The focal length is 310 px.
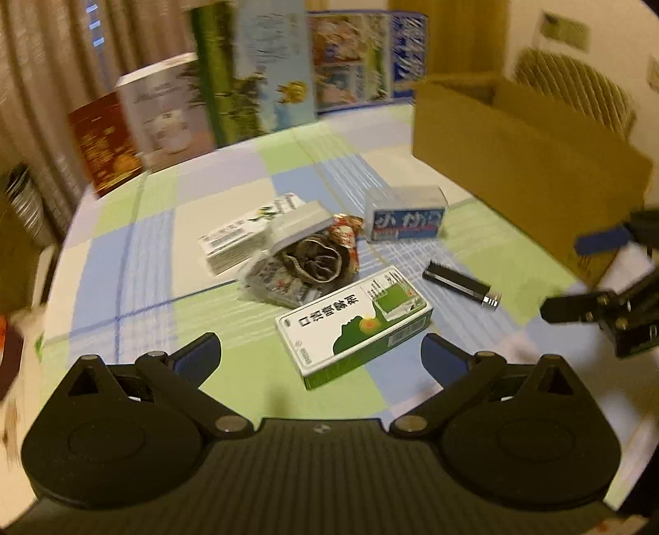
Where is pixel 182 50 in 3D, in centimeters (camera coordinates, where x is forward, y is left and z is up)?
(100.0, 60.3, 90.9)

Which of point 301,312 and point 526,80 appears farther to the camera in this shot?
point 526,80

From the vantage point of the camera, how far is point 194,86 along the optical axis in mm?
416

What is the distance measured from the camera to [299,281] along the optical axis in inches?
10.61

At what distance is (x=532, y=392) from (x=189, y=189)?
472 mm

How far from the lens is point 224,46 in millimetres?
389

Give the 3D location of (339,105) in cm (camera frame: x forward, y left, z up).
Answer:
(59.1, -3.7, 32.7)

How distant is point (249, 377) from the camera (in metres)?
0.232

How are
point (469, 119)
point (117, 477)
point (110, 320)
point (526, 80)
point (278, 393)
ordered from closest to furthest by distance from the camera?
point (117, 477) → point (278, 393) → point (110, 320) → point (469, 119) → point (526, 80)

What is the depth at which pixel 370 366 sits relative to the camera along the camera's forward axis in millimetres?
232

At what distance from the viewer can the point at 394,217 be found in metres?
0.297

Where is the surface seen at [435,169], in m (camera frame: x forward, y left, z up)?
(0.423, -0.169, 0.137)

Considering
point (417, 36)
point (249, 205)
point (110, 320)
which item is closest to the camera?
point (110, 320)

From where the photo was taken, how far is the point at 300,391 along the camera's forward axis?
0.222 metres

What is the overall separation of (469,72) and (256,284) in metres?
0.924

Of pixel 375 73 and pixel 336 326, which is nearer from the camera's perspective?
pixel 336 326

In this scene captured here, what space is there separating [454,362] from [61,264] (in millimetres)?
501

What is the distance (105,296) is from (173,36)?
4.120ft

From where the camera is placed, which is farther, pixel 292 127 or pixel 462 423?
pixel 292 127

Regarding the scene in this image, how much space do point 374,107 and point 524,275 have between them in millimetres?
497

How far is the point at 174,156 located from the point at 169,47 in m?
0.972

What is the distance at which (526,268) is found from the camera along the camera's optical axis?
286 mm

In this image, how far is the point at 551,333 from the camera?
227mm
